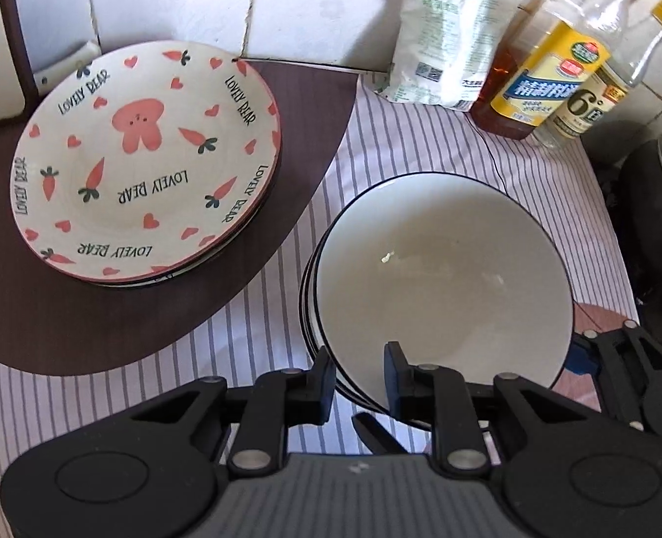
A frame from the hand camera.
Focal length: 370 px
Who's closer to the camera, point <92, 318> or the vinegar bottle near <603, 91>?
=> point <92, 318>
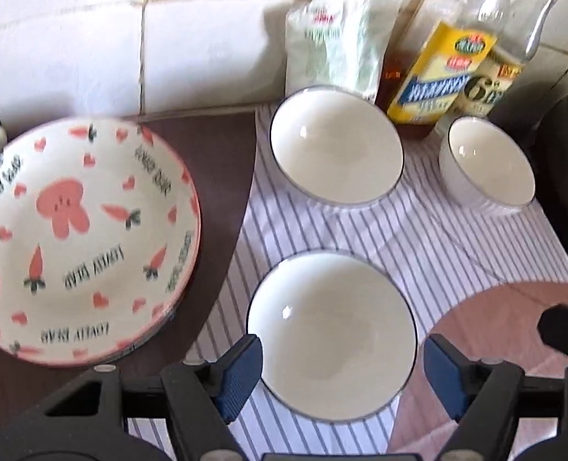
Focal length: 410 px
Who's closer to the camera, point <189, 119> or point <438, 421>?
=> point <438, 421>
